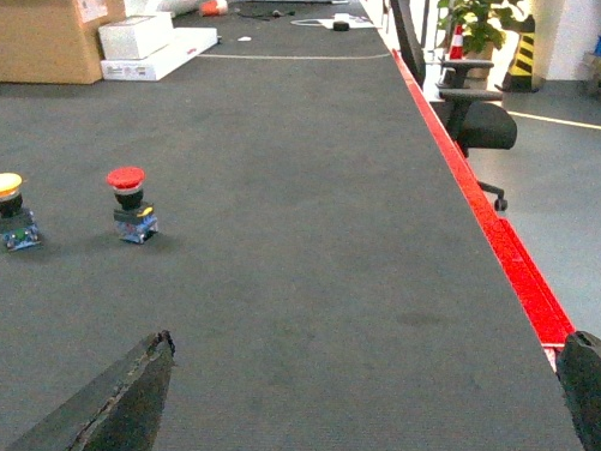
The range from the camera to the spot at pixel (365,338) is 411mm.
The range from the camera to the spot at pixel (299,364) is 387mm.
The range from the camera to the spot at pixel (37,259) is 522mm.
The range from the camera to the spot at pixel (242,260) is 517mm.
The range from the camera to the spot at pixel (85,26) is 1138mm.
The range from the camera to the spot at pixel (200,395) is 363mm.
